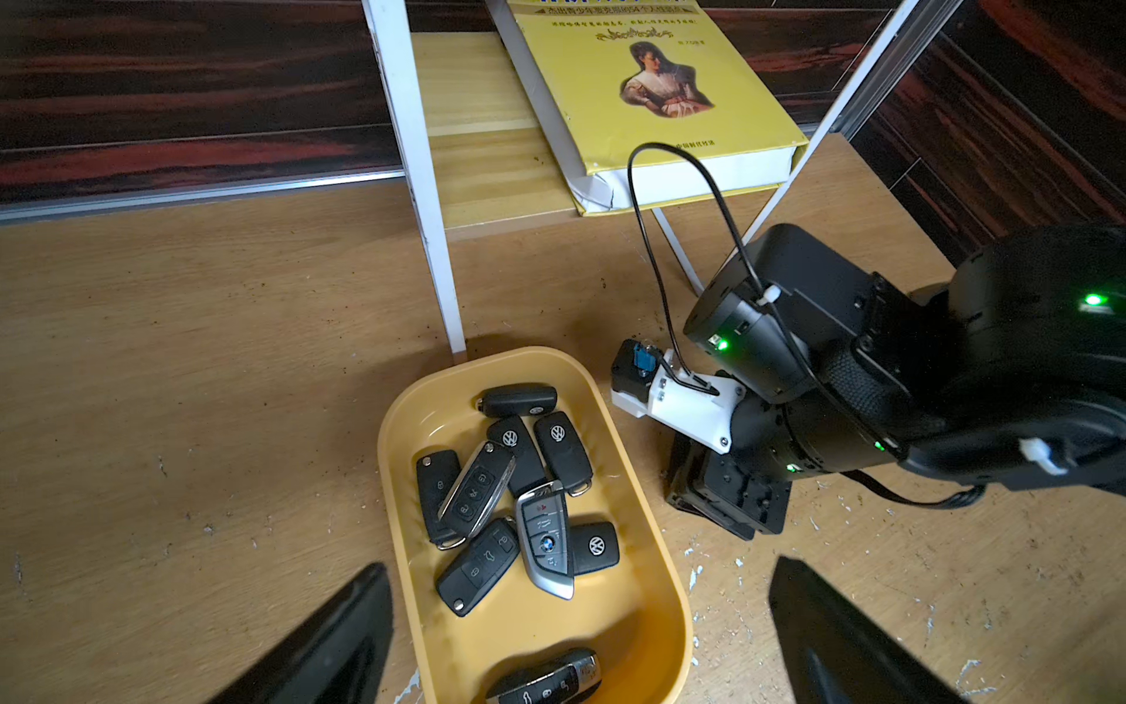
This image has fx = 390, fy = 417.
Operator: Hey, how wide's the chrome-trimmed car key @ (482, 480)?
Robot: 0.035 m
